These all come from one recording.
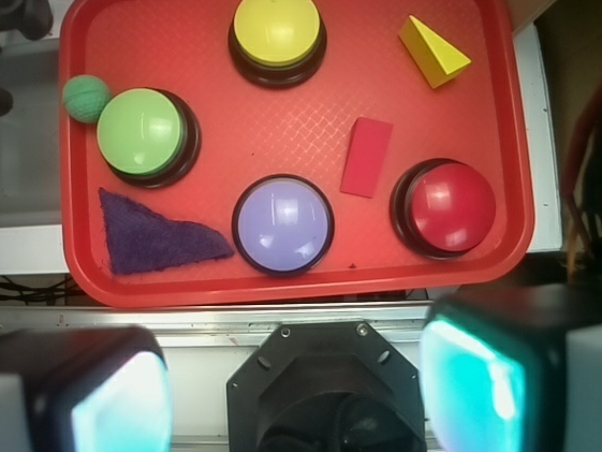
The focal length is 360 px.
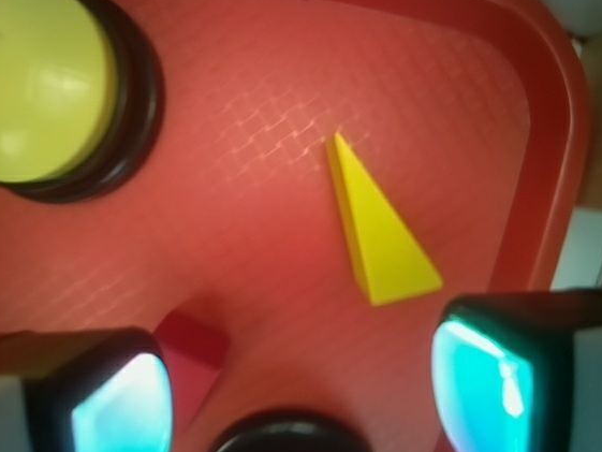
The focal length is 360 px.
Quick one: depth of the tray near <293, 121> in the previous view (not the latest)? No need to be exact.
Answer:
approx. 33 cm
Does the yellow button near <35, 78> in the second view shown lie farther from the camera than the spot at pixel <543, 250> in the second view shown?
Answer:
no
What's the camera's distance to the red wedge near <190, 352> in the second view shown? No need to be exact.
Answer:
approx. 13 cm
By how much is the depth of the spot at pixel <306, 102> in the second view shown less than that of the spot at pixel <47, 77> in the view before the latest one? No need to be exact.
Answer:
20 cm
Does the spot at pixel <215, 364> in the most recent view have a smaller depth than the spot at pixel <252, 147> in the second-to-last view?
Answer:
yes
